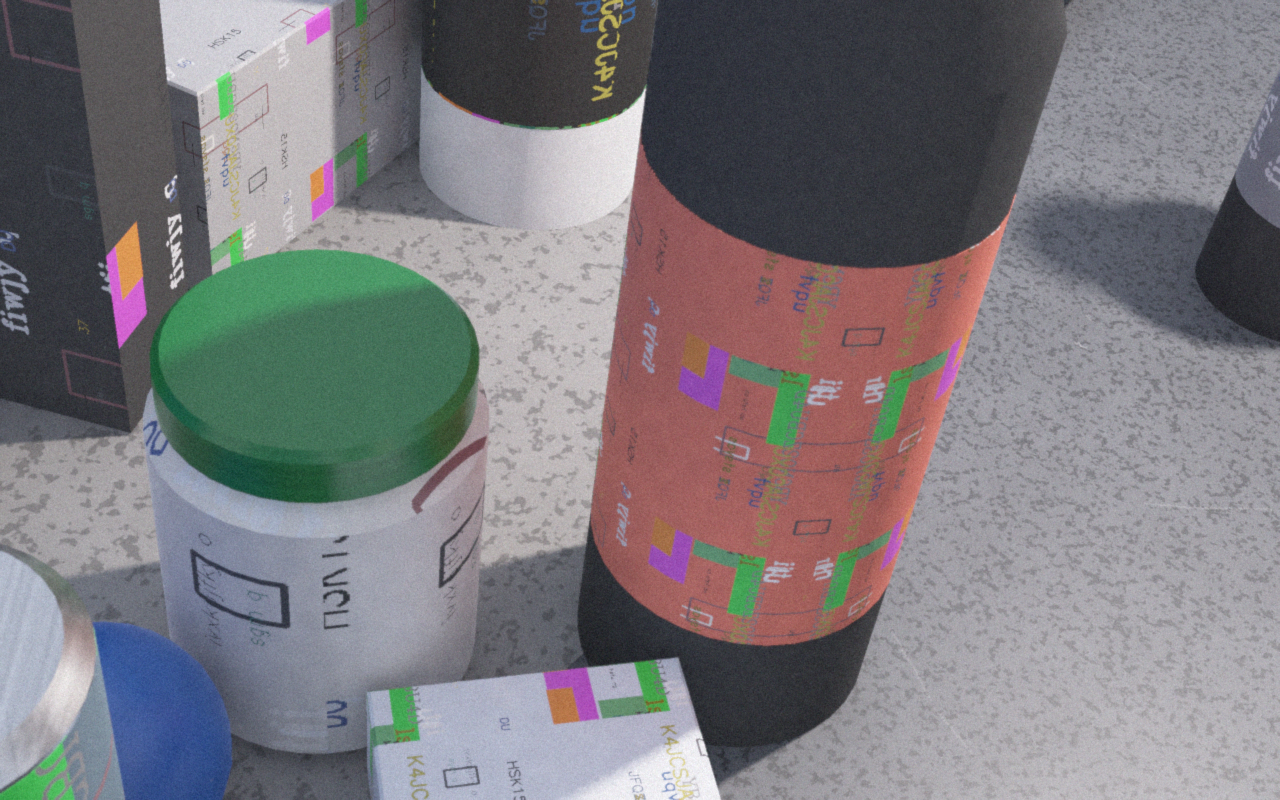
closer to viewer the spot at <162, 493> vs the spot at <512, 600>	the spot at <162, 493>
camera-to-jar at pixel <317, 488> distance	322mm
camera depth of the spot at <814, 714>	400mm
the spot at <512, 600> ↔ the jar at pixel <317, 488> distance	113mm
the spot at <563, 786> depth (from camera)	349mm
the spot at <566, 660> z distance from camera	413mm
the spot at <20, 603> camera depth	240mm
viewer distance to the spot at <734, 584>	359mm
